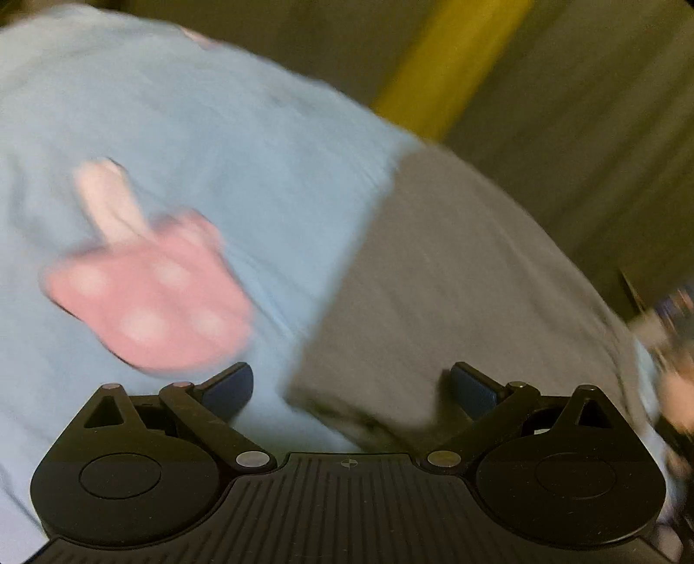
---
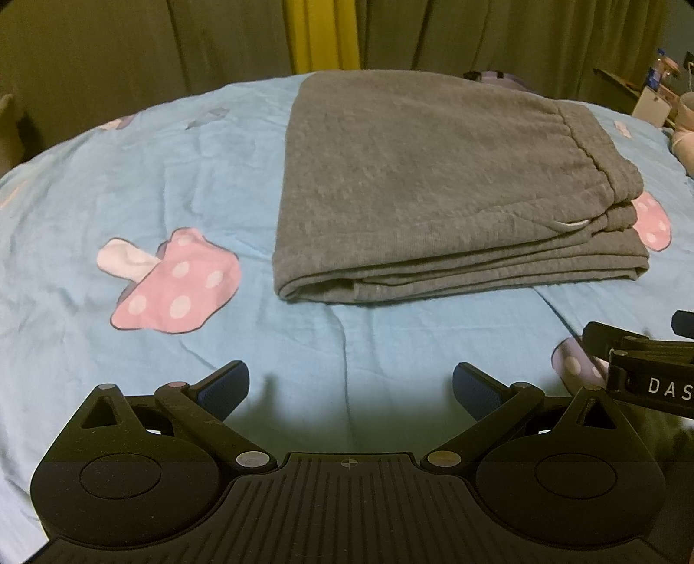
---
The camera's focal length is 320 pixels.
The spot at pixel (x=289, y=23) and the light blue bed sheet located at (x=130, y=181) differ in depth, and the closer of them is the light blue bed sheet located at (x=130, y=181).
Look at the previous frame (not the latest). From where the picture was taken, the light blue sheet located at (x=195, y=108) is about 0.232 meters away.
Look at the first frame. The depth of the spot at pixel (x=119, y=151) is 0.166 meters.
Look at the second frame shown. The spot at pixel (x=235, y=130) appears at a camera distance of 0.345 meters.
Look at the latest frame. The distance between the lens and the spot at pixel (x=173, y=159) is 0.319 meters.
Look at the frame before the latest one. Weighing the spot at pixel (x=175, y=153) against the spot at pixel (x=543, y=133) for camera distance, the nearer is the spot at pixel (x=175, y=153).
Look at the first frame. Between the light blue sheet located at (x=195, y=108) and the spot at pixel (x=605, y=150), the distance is 1.340 meters.
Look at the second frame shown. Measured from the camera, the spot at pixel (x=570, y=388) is 0.185 meters away.
